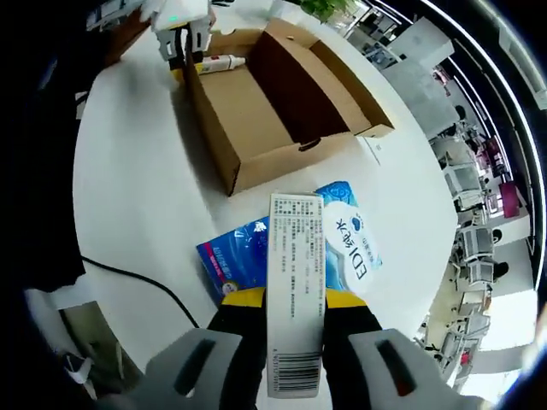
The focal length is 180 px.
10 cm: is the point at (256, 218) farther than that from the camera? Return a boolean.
true
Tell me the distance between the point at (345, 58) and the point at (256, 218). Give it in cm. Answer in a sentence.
As the crow flies, the point at (345, 58) to the point at (256, 218) is 75.7 cm.
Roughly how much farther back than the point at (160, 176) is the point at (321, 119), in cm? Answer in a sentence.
In this image, the point at (321, 119) is behind the point at (160, 176) by roughly 4.7 cm.
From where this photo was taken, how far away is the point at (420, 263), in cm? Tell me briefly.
The point at (420, 263) sits 35.3 cm from the camera.
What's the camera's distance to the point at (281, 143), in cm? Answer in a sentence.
The range from the camera to the point at (281, 143) is 26.8 cm.
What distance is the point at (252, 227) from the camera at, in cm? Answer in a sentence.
From the viewpoint of this photo, the point at (252, 227) is 16.1 cm away.
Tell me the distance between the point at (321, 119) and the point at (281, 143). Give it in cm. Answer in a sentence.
The actual distance between the point at (321, 119) and the point at (281, 143) is close to 7.3 cm.
